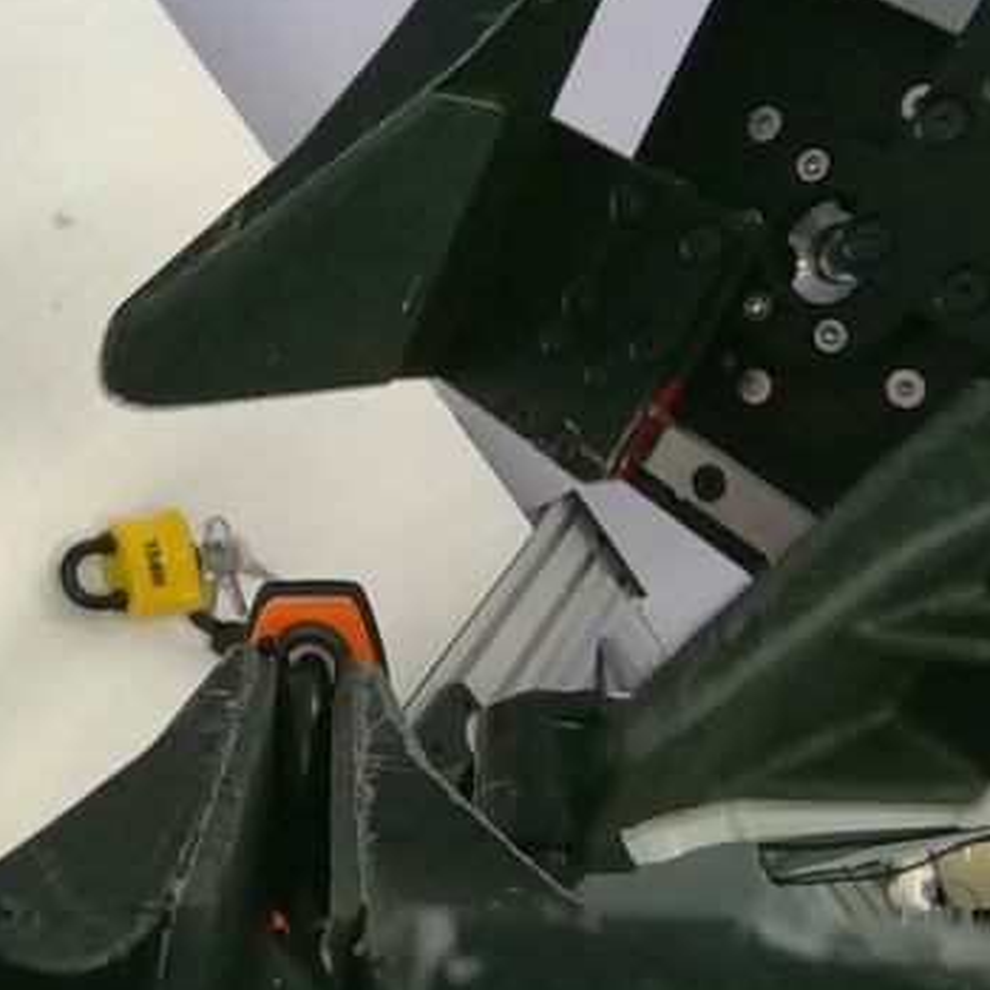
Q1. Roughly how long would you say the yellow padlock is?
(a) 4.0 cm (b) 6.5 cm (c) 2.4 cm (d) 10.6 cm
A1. (b)

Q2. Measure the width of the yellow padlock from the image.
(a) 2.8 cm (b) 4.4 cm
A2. (b)

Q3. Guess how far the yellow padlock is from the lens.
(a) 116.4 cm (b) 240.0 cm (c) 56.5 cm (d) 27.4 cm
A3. (c)

